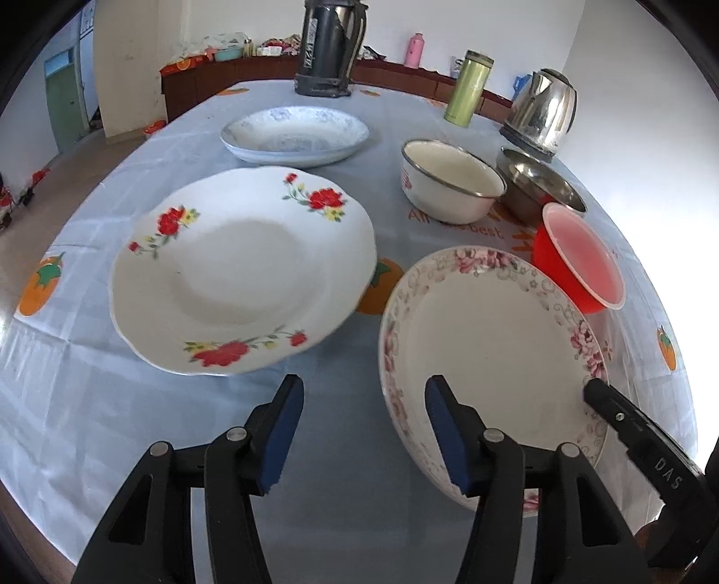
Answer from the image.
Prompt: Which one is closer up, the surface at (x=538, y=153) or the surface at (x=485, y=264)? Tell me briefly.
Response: The surface at (x=485, y=264), it seems.

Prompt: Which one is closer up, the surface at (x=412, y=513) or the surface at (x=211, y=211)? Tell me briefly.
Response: The surface at (x=412, y=513), it seems.

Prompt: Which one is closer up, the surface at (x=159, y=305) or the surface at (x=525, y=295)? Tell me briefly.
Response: The surface at (x=159, y=305), it seems.

